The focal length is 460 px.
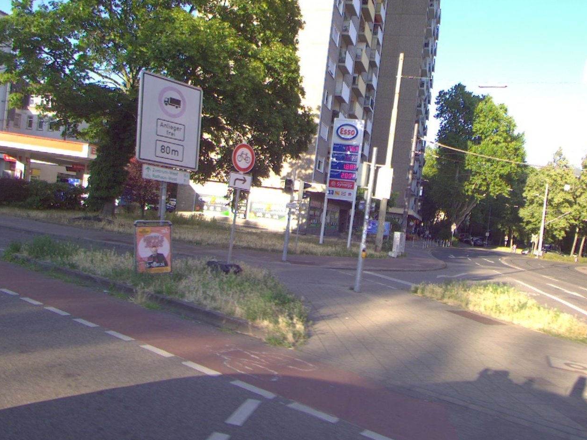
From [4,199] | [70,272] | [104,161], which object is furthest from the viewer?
[4,199]

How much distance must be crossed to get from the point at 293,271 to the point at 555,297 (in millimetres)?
9292

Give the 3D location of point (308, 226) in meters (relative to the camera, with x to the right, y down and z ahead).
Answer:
(1.36, 0.53, 39.77)

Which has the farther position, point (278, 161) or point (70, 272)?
point (278, 161)

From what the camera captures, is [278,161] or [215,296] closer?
[215,296]

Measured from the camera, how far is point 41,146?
33842 mm

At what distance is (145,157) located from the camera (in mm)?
8742

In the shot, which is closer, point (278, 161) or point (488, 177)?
point (278, 161)

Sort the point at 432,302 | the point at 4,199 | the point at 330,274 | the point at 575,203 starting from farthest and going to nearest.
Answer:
the point at 575,203 > the point at 4,199 > the point at 330,274 > the point at 432,302

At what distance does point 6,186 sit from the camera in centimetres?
2451

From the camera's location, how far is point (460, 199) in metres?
72.8

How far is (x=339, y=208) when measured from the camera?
164ft

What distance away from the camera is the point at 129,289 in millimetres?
8097

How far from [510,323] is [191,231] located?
1660cm

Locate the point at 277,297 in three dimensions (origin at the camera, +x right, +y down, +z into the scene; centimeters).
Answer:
(-25, 126, 789)

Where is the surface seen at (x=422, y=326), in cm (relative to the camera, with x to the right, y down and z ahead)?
(230, 182, 802)

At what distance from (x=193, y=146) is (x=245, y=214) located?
31.7 meters

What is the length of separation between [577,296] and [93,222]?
66.6 ft

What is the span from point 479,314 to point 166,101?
861cm

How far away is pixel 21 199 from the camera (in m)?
25.2

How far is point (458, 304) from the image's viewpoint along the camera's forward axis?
10975 mm

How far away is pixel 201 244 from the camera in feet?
63.4

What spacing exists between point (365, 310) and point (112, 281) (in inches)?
183
